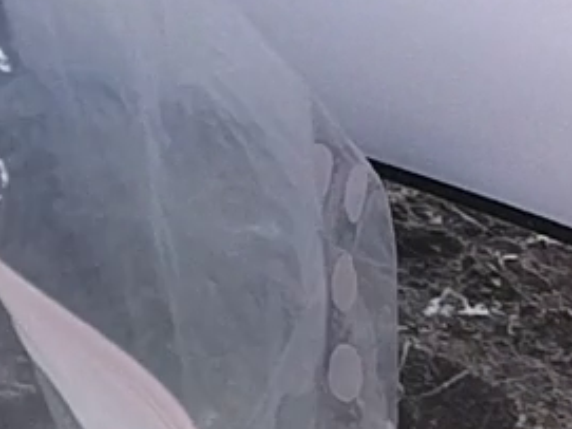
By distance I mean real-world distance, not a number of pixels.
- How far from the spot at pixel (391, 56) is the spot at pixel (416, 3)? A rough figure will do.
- 2 inches
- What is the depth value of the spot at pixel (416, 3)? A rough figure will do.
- 19 inches
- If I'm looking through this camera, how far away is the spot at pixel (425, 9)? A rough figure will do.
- 19 inches
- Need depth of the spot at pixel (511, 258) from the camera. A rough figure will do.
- 20 inches
